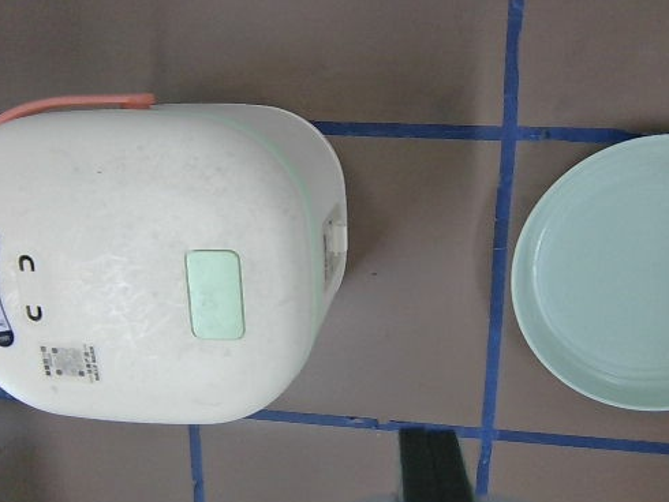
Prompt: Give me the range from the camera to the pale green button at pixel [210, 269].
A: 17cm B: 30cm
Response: B

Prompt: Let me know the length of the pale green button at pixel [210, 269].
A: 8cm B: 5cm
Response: B

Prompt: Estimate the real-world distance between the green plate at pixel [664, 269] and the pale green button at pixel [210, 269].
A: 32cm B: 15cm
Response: A

